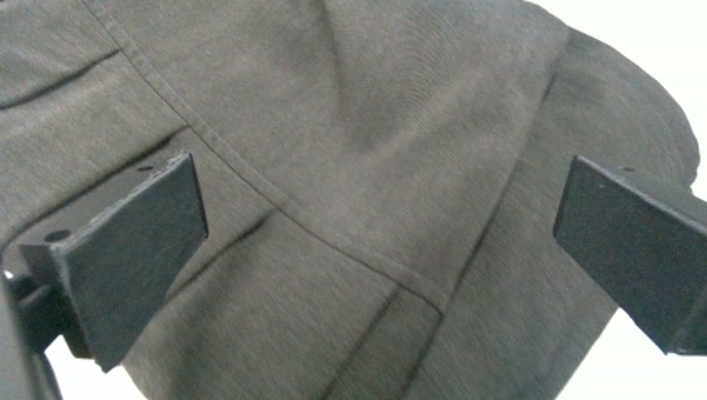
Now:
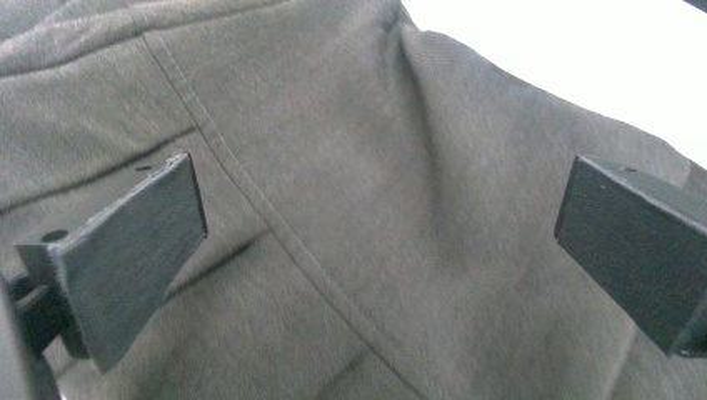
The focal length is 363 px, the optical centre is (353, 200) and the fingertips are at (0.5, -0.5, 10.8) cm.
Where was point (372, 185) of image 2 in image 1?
[286, 87]
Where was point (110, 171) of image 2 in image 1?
[44, 91]
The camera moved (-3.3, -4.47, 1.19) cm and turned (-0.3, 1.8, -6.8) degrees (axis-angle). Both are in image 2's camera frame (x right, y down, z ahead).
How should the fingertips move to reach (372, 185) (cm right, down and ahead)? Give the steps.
In image 1: (286, 87)
Lens distortion: small
Without the rotation = (286, 87) rotated by (0.3, -1.8, 6.8) degrees = (288, 76)
Shift in y = 76 - 185 = -109 px
Pixels from centre = 76 - 200 = -124 px
Depth = (focal length · move down - pixels from centre · move ahead) / shift = (363 · (-4.47) - (-124) · 1.19) / (-109) = (-1622.61 - (-147.56)) / (-109) = -1475.05 / (-109) = 13.5 cm
Right of the camera = (x - centre x) · depth / focal length = (372 - 353) · 13.5 / 363 = 0.7 cm
Down from the camera = (y - centre y) · depth / focal length = (185 - 200) · 13.5 / 363 = -0.6 cm
From the fingertips = (right, down, depth) - fingertips = (0.7, -0.6, 13.5) - (0.5, -0.5, 10.8) = (0.2, -0.1, 2.7) cm
Between the fingers? no
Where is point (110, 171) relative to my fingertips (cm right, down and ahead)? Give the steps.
In image 1: (44, 91)
Lens distortion: small
Without the rotation = (44, 91) rotated by (0.3, -1.8, 6.8) degrees = (39, 48)
Shift in y = 48 - 171 = -123 px
Pixels from centre = 48 - 200 = -152 px
Depth = (focal length · move down - pixels from centre · move ahead) / shift = (363 · (-4.47) - (-152) · 1.19) / (-123) = (-1622.61 - (-180.88)) / (-123) = -1441.73 / (-123) = 11.7 cm
Right of the camera = (x - centre x) · depth / focal length = (110 - 353) · 11.7 / 363 = -7.8 cm
Down from the camera = (y - centre y) · depth / focal length = (171 - 200) · 11.7 / 363 = -0.9 cm
From the fingertips = (right, down, depth) - fingertips = (-7.8, -0.9, 11.7) - (0.5, -0.5, 10.8) = (-8.3, -0.4, 0.9) cm
Between the fingers? no
